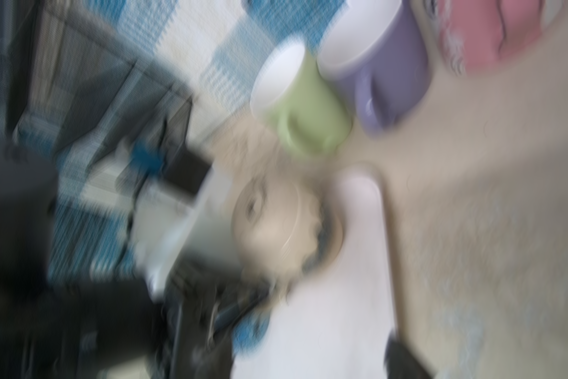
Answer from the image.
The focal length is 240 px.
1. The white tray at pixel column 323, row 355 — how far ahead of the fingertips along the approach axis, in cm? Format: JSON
{"estimate_cm": 8.7}
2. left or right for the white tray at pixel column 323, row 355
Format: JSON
{"estimate": "right"}
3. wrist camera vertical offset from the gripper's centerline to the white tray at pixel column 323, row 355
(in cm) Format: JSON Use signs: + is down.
{"down_cm": 12.5}
